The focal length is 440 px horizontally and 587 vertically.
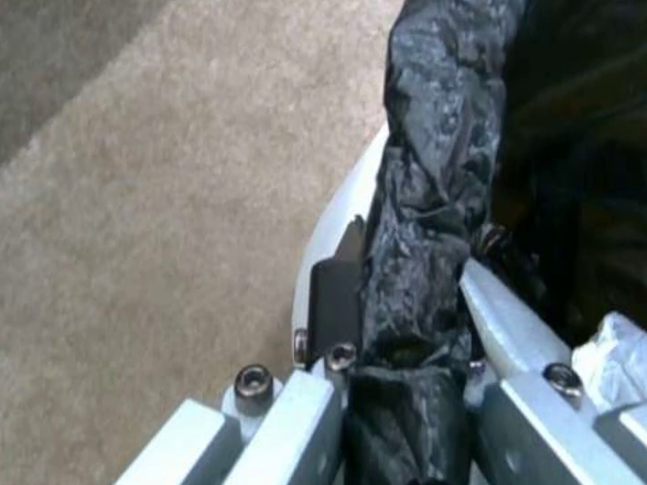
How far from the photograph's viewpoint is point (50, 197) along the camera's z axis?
41.6 cm

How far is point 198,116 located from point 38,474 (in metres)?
0.288

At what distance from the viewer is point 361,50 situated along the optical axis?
570 mm

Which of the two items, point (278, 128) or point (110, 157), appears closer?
point (110, 157)

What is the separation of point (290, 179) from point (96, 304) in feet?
0.689

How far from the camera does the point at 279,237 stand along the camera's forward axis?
45.9 centimetres

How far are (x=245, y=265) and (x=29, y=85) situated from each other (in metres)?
0.256

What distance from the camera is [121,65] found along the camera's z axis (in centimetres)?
47.8

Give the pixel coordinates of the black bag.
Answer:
[435,153]

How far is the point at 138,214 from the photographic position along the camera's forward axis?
16.97 inches

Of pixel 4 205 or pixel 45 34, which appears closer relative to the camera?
pixel 4 205

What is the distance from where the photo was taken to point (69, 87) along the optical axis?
455mm

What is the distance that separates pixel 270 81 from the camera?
20.36 inches

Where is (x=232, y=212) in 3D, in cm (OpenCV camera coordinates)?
(-9.3, -2.3, 45.5)

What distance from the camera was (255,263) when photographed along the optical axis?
1.454ft

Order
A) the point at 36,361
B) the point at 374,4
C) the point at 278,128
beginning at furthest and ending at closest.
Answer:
the point at 374,4 > the point at 278,128 > the point at 36,361

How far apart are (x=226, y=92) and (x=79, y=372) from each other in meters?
0.261

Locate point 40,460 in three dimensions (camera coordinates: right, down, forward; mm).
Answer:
(-225, 130, 351)
